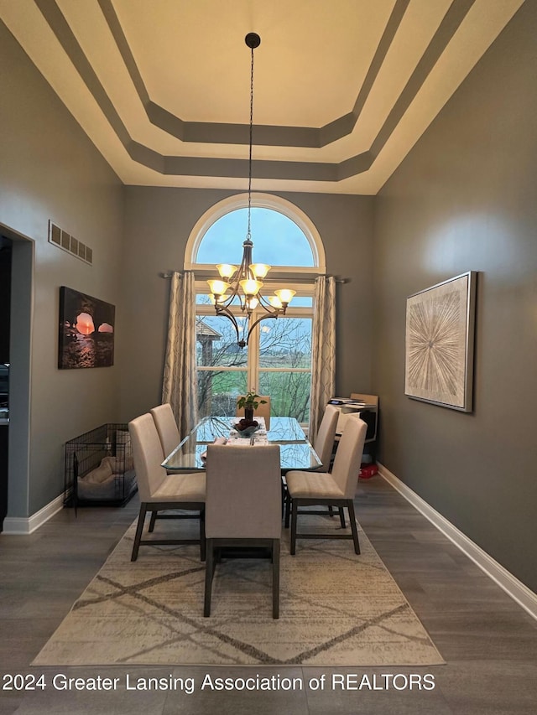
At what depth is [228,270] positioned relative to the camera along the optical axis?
309 centimetres

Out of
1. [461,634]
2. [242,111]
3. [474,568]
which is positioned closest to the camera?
[461,634]

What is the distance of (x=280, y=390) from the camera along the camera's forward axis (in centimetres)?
524

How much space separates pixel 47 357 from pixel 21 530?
1.34m

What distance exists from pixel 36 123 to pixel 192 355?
9.02 feet

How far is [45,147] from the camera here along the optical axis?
3014 millimetres

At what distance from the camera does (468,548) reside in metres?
2.68

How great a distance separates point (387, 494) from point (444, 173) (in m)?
3.05

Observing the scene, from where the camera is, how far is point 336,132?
163 inches

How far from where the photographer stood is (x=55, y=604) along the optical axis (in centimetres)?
208

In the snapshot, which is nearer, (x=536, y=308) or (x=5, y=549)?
(x=536, y=308)

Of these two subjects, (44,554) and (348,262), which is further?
(348,262)

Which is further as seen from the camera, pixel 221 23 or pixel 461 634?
pixel 221 23

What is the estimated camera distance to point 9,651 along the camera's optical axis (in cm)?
175

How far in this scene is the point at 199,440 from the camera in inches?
115

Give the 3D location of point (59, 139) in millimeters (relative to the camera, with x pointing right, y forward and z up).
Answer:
(-1774, 3217, 1849)

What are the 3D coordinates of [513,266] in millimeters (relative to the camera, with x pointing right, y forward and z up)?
(1488, 2309, 551)

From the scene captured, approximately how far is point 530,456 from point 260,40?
142 inches

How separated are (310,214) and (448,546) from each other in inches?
160

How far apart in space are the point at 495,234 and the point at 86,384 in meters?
3.81

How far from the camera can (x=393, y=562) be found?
2598 mm

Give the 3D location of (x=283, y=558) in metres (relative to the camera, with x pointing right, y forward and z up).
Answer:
(0.10, 2.61, -1.38)

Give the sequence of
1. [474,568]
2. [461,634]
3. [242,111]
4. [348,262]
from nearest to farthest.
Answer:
[461,634] < [474,568] < [242,111] < [348,262]
